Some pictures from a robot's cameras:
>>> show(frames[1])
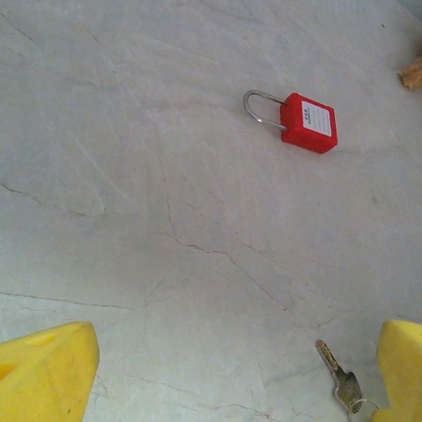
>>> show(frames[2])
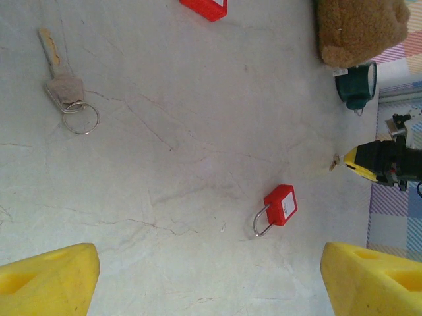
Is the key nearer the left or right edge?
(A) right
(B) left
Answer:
B
